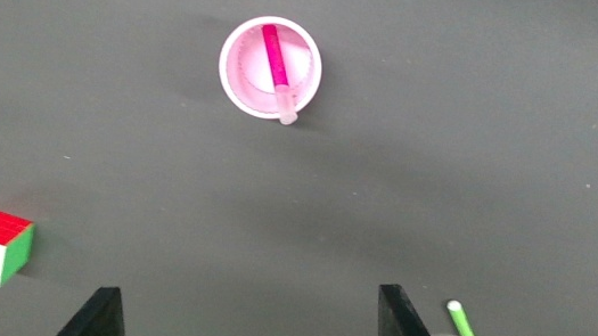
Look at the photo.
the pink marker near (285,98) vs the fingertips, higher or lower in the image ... Higher.
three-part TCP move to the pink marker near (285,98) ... 14 mm right, 86 mm up, 250 mm forward.
